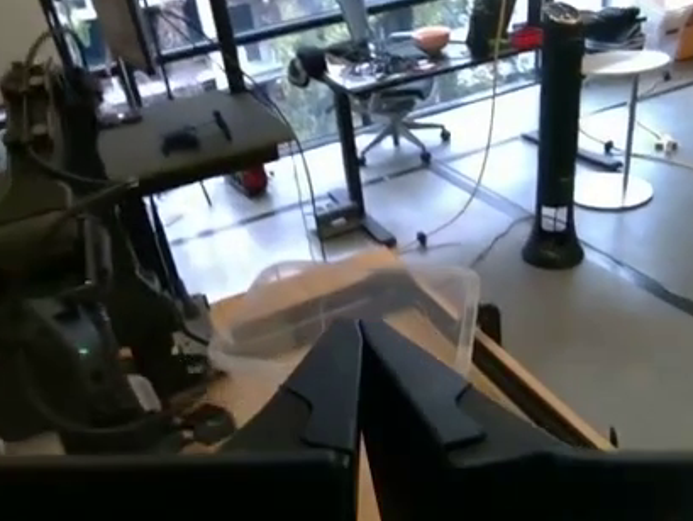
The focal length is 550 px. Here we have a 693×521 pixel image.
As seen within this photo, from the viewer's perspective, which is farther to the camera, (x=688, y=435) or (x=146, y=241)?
(x=688, y=435)

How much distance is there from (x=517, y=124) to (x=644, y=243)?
164.8cm

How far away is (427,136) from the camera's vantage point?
3790mm

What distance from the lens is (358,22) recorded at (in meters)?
3.341

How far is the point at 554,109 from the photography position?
2.070 meters

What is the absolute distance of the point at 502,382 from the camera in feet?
2.147

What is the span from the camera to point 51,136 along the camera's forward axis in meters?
0.437

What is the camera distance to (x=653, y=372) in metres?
1.782

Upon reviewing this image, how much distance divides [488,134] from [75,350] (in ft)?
12.150

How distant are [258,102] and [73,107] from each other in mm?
935

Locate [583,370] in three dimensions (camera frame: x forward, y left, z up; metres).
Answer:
(1.828, -0.758, -0.353)

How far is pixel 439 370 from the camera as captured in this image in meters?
0.082

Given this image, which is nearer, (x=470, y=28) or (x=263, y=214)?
(x=470, y=28)

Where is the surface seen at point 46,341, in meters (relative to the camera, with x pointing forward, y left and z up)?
(0.300, 0.169, -0.046)

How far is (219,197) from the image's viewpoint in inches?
137.32

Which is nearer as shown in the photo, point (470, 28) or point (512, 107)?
point (470, 28)

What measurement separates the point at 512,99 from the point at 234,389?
3971mm

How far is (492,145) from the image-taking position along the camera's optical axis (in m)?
3.611

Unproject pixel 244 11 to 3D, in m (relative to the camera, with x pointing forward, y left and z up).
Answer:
(3.426, 0.650, 1.586)

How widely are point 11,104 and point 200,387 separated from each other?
415 millimetres

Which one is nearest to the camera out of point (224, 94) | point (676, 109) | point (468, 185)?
point (224, 94)

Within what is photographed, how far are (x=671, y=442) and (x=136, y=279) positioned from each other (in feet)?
5.033

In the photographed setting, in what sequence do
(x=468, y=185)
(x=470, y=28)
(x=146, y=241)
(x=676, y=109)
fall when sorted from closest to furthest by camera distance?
(x=146, y=241) → (x=470, y=28) → (x=468, y=185) → (x=676, y=109)
